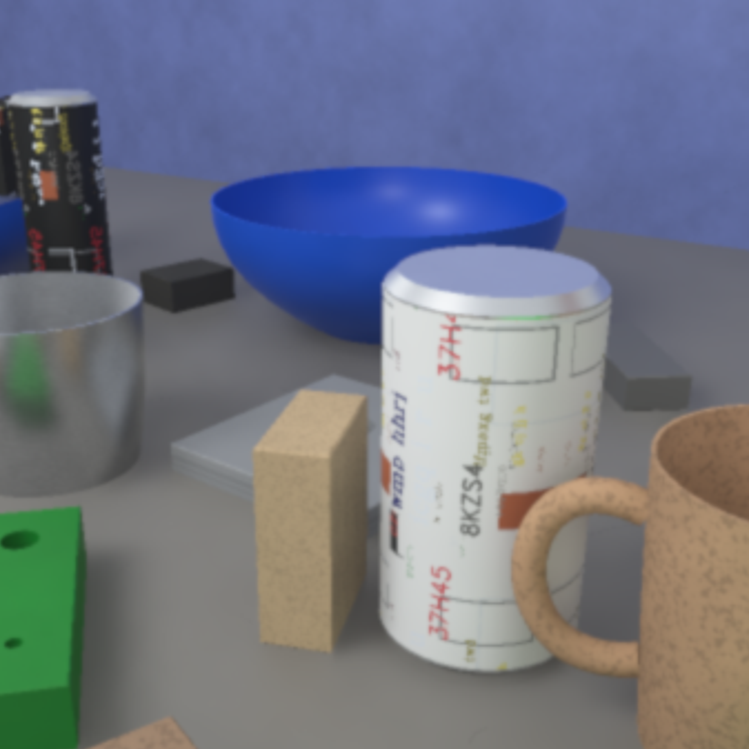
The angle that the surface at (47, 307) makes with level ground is 88 deg.
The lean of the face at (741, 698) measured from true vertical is 4 deg.
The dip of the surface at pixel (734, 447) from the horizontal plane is 87 deg.
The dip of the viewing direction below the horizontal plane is 21 deg.
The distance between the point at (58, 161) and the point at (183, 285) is 10.6cm.
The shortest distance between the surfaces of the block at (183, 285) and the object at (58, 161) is 1.8cm.
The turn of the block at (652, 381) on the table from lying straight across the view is 83 deg.
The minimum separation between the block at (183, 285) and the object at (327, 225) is 2.7cm.
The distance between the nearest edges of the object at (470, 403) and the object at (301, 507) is 1.0cm.
